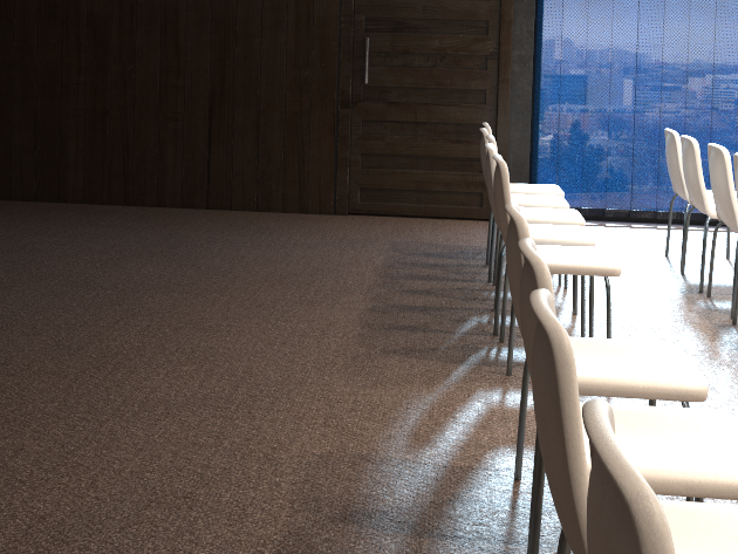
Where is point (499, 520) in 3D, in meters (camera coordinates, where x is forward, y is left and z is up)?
(3.11, -0.37, -0.68)

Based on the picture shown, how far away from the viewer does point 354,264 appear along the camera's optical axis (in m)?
6.61

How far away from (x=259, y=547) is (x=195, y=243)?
175 inches

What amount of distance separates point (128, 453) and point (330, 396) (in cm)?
89

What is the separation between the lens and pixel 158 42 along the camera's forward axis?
330 inches

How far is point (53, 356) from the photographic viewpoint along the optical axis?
14.8 ft

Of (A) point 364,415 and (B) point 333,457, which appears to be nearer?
(B) point 333,457

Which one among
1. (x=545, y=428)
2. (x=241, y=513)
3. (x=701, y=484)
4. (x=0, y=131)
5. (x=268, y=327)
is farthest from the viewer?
(x=0, y=131)

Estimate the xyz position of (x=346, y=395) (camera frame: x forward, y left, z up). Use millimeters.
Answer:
(4127, 89, -448)

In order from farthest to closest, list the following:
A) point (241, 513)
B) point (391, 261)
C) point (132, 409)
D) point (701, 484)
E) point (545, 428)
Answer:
point (391, 261)
point (132, 409)
point (241, 513)
point (701, 484)
point (545, 428)

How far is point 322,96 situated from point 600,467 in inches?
289

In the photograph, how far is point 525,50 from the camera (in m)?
8.13

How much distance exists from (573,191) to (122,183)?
3787 mm

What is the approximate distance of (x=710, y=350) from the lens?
16.1ft

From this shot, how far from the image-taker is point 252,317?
17.1 ft

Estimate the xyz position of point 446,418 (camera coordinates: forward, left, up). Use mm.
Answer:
(3908, -285, -506)

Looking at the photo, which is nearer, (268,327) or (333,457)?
(333,457)

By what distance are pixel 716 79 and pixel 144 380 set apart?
5.82 meters

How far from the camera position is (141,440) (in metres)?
3.60

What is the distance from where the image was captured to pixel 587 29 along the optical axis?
8.24 metres

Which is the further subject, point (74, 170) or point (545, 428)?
point (74, 170)

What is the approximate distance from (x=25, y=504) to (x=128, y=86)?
5920 millimetres

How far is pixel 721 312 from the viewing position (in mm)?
5653
